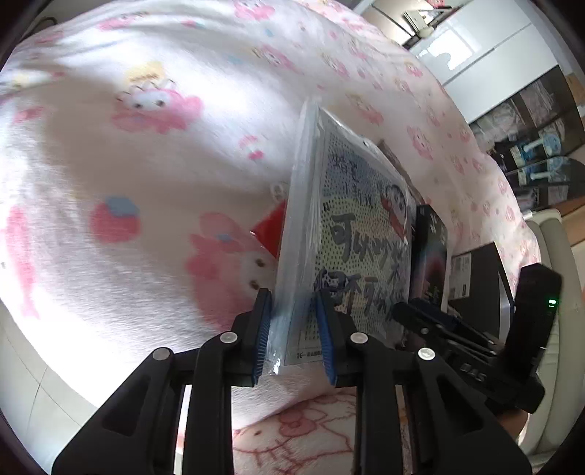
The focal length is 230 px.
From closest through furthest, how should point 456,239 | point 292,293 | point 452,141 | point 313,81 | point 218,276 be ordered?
point 292,293 < point 218,276 < point 313,81 < point 456,239 < point 452,141

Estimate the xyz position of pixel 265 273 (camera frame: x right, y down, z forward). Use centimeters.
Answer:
(-1.8, 2.5, 15.5)

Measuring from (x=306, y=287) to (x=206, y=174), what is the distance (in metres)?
0.11

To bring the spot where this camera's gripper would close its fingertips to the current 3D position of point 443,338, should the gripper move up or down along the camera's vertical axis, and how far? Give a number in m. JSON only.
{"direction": "down", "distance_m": 0.037}

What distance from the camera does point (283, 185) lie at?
182mm

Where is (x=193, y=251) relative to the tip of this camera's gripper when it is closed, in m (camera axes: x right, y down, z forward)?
(-0.061, -0.026, 0.002)

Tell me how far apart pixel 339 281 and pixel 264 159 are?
0.382 feet

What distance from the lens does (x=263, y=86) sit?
20.6 centimetres

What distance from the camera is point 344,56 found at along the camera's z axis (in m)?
0.38

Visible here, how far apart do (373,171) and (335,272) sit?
9.1 centimetres

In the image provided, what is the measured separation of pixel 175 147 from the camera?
14.5 centimetres

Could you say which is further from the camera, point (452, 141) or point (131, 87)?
point (452, 141)

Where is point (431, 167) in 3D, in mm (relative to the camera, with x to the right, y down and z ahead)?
(292, -146, 389)

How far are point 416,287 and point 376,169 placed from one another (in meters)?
0.13

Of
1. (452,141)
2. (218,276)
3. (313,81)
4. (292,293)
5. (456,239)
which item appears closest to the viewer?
(292,293)

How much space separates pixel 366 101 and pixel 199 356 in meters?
0.42

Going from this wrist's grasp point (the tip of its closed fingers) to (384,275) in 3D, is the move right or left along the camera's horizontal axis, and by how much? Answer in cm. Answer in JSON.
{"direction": "right", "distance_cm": 7.3}

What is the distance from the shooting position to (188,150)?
0.492 feet

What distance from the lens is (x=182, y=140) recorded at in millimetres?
149

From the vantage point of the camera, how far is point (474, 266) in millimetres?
284

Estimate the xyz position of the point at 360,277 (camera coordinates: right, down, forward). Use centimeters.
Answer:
(4.7, 2.7, 14.7)

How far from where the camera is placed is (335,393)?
0.514 feet

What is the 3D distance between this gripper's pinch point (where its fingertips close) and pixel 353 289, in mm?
43

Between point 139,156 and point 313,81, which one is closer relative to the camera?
point 139,156

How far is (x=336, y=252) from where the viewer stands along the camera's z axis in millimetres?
134

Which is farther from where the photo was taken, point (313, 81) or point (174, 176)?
point (313, 81)

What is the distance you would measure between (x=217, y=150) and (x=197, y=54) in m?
0.14
